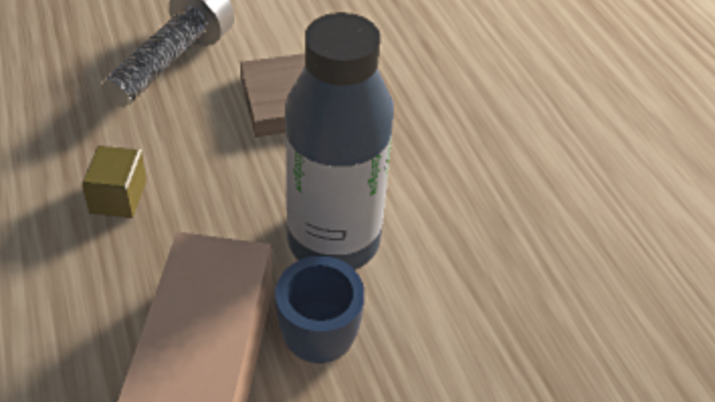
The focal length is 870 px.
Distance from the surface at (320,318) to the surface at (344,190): 6.2 cm
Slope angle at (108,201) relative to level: 90 deg
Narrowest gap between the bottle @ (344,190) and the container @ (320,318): 1.3 cm
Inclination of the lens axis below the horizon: 49 deg
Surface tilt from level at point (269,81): 0 deg
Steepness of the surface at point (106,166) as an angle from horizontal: 0 deg
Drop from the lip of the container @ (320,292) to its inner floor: 2.5 cm
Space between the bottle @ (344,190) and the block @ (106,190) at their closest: 7.7 cm
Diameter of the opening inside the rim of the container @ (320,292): 2.8 cm
